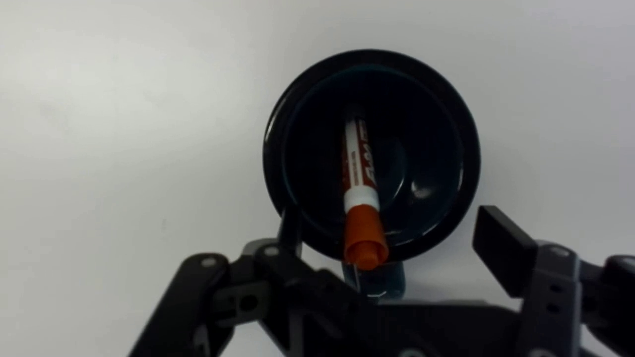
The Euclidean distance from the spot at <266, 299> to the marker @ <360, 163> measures 9.2 cm.
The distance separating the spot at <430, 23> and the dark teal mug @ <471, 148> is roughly 13.5 cm.
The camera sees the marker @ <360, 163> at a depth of 18.6 cm.
